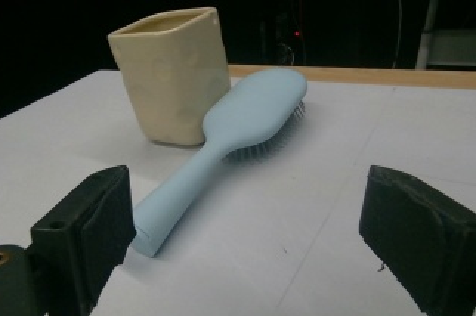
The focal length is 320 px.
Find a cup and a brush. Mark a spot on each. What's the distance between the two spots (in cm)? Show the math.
Cup: pixel (167, 47), depth ≈ 24.7 cm
Brush: pixel (259, 105), depth ≈ 26.3 cm
Offset across the image ≈ 8.3 cm
Depth offset = 26.3 - 24.7 = 1.6 cm
Total distance = sqrt(offset across the image^2 + depth offset^2) = sqrt(8.3^2 + 1.6^2) = 8.5 cm
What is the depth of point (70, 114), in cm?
44.4
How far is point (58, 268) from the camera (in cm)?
6.8
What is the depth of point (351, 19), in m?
1.437
